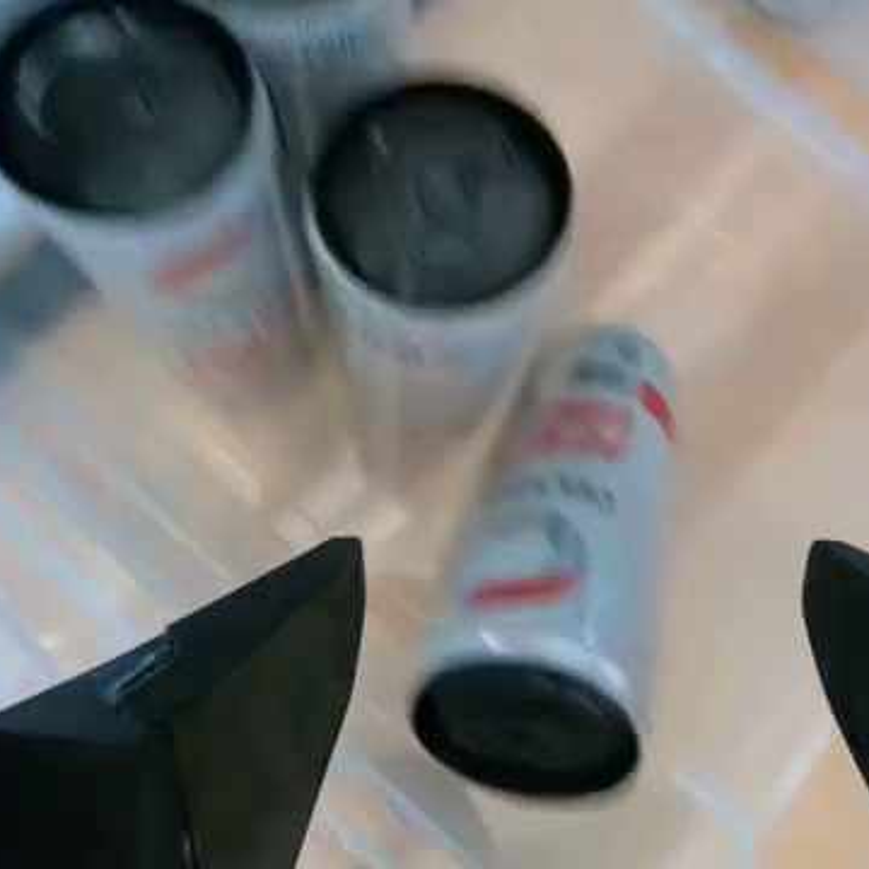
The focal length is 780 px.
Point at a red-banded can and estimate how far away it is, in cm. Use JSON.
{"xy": [126, 107], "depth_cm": 17.0}
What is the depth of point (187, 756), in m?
0.061
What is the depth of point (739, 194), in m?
0.362
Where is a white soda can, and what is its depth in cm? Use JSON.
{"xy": [442, 182], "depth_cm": 17.7}
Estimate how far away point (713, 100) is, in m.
0.370
